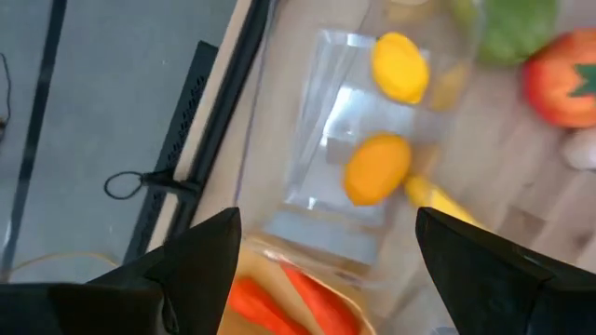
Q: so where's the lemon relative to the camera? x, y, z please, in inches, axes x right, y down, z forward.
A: (3.6, -3.8, 10.9)
